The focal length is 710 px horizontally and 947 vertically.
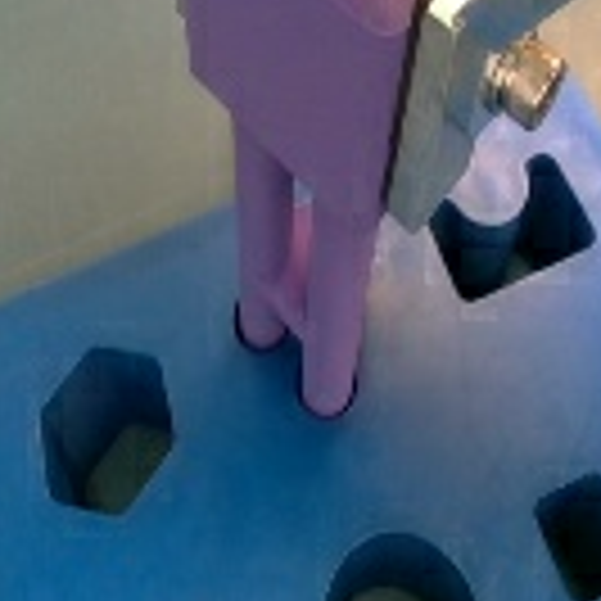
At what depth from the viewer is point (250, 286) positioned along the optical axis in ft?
0.673

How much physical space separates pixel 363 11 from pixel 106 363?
0.484ft

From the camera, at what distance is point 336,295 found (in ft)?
0.579

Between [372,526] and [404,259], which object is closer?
[372,526]

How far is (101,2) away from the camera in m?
0.356

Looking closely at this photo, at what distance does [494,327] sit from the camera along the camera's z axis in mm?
226

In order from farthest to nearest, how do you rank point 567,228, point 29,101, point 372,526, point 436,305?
point 29,101 → point 567,228 → point 436,305 → point 372,526

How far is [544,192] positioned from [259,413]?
0.122 meters

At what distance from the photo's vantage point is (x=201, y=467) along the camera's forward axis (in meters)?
0.211

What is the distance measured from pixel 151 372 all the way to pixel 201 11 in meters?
0.112

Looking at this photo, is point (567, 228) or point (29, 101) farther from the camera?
point (29, 101)

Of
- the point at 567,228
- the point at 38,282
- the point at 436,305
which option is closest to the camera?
the point at 436,305

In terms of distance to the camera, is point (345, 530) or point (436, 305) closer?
point (345, 530)

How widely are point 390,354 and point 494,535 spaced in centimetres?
4.9

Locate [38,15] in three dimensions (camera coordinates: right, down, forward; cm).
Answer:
(-13.7, -11.1, 35.5)

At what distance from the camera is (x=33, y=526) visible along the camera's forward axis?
0.674ft

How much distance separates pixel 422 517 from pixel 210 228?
99 mm

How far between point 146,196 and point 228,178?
1.43 inches

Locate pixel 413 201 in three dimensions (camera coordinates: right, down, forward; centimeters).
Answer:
(2.1, -1.4, 13.3)

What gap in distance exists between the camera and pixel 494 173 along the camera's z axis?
24.7 cm

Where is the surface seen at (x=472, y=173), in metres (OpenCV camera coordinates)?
(0.060, -0.033, 0.248)

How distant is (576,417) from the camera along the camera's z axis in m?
0.214

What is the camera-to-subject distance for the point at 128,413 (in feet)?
0.824
